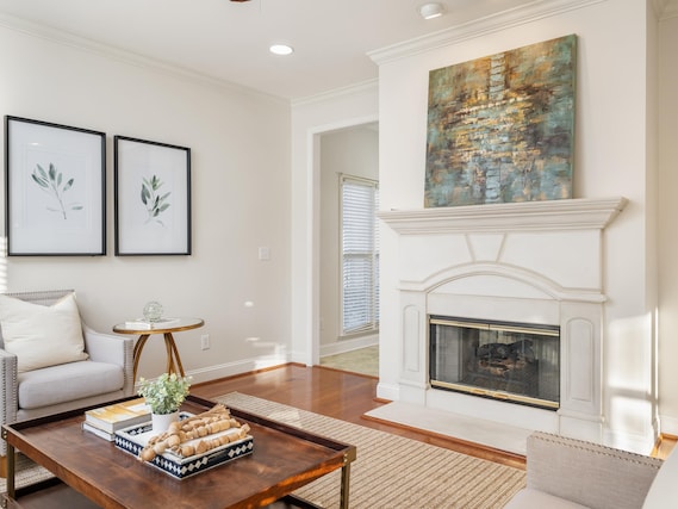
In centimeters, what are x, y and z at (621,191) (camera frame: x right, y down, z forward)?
(162, -36, 281)

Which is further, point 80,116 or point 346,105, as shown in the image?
point 346,105

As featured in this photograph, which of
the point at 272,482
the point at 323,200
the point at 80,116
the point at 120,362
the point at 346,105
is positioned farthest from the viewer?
the point at 323,200

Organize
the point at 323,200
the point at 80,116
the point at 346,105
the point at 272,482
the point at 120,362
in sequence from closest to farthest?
the point at 272,482, the point at 120,362, the point at 80,116, the point at 346,105, the point at 323,200

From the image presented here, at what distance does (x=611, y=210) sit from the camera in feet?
8.93

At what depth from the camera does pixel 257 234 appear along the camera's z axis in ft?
15.8

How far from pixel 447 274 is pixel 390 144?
1.10 m

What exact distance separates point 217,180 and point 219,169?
0.10m

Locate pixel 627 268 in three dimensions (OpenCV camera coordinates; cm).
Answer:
(163, 8, 278)

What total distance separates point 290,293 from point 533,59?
313 cm

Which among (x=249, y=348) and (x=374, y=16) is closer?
(x=374, y=16)

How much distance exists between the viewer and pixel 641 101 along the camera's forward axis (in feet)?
9.01

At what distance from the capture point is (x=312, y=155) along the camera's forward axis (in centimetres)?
497

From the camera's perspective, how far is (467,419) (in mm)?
3315

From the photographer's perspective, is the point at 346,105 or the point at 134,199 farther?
the point at 346,105

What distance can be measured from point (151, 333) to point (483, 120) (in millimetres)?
2597

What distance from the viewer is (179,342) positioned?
419cm

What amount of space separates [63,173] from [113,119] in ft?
1.91

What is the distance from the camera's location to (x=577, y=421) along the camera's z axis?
290 centimetres

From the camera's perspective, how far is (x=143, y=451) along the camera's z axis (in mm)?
1716

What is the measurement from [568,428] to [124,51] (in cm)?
405

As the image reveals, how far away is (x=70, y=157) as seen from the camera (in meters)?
3.54

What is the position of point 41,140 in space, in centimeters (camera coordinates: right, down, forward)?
(-200, -77, 341)
